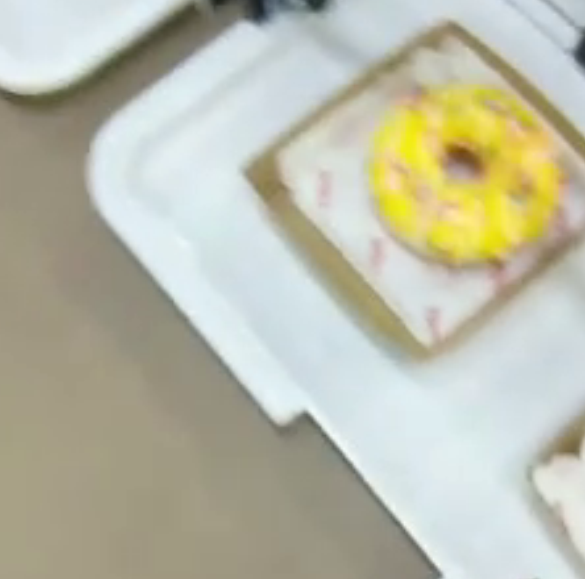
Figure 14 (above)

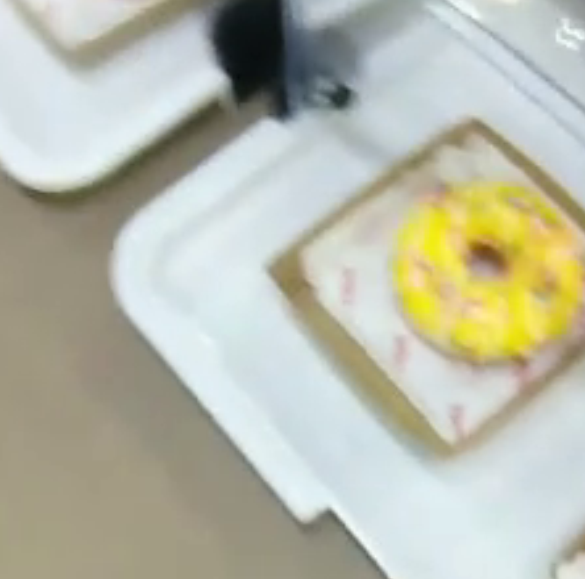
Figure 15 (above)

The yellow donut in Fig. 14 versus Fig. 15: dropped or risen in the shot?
risen
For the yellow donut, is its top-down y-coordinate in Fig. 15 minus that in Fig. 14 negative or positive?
positive
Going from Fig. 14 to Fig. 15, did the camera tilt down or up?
up
